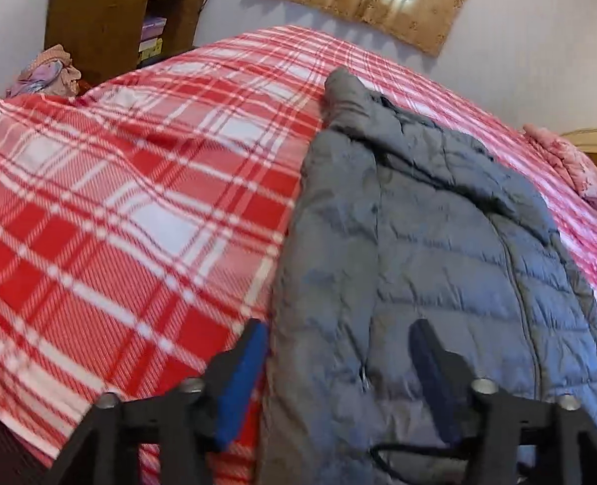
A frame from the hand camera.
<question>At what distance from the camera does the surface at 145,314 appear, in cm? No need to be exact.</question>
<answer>16</answer>
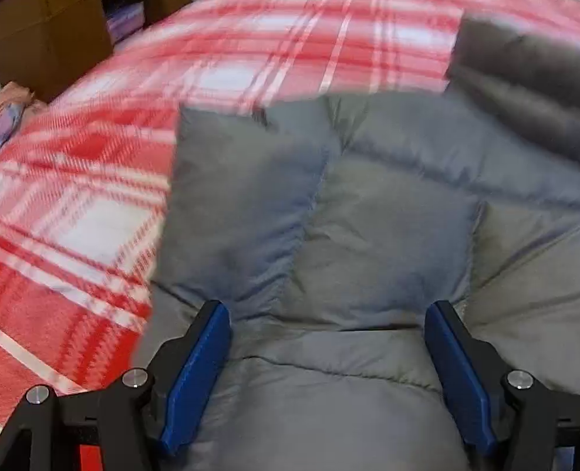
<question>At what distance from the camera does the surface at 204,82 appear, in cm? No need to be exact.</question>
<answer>27</answer>
